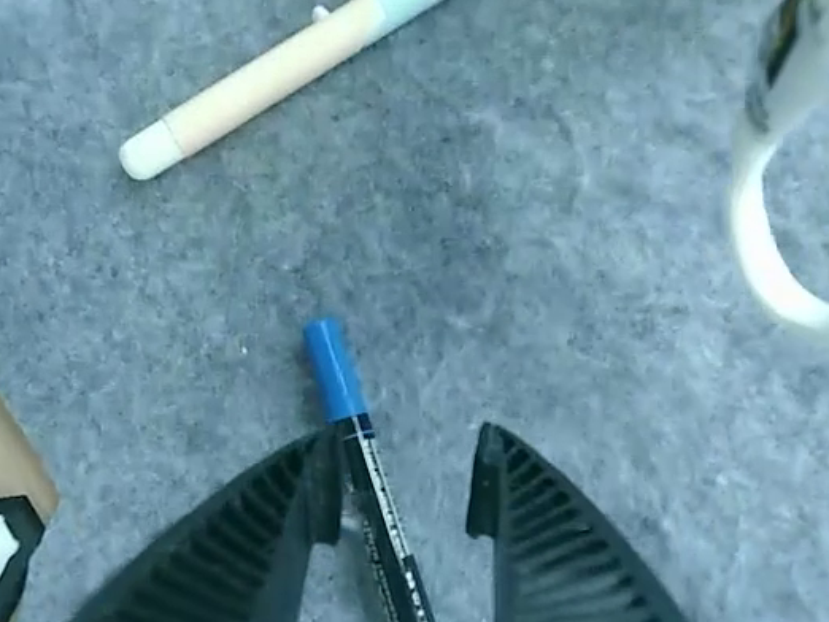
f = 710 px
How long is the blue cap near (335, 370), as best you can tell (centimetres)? Approximately 2.5 cm.
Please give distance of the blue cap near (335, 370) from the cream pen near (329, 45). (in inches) roughly 3.4 in
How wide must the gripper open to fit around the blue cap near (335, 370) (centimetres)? It's about 1.0 cm across.
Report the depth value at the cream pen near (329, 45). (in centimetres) 18.9 cm from the camera.
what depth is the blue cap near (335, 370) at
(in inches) That's 6.9 in.
